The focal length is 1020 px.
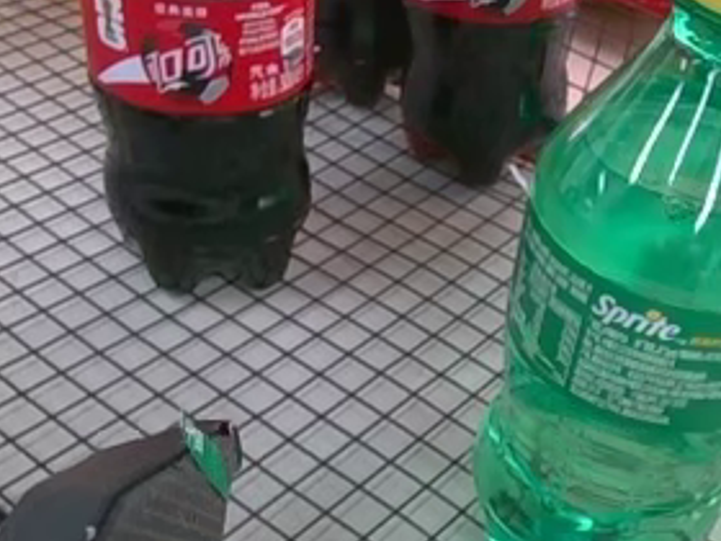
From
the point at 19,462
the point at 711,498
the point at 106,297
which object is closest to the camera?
the point at 711,498

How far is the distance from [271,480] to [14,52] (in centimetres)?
25.9

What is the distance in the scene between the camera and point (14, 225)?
1.188 ft

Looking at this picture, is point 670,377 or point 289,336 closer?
point 670,377

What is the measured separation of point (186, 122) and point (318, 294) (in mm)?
79

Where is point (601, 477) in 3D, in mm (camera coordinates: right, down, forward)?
(52, 45, 213)

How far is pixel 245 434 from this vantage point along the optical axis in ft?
0.950

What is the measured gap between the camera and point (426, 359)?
31.8 centimetres

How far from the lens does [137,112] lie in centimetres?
28.9

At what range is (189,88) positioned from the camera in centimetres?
28.3

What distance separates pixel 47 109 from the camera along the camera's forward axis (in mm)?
422

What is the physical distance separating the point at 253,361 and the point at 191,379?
0.019 m

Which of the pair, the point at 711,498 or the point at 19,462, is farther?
the point at 19,462

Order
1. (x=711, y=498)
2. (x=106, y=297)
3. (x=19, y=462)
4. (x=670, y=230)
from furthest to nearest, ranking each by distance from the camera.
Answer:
(x=106, y=297) → (x=19, y=462) → (x=711, y=498) → (x=670, y=230)

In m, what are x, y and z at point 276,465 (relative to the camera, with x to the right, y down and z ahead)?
(-0.022, 0.053, 0.280)

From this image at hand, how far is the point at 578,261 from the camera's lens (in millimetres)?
188

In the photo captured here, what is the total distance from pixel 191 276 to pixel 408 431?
0.083 m

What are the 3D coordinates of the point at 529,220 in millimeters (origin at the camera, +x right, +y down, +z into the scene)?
(34, -10, 202)

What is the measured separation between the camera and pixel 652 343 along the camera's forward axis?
0.183 meters

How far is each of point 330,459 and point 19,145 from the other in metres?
0.192

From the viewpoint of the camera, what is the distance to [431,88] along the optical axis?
364 mm

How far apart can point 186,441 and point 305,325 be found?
23.6 centimetres

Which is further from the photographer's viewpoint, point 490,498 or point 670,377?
point 490,498
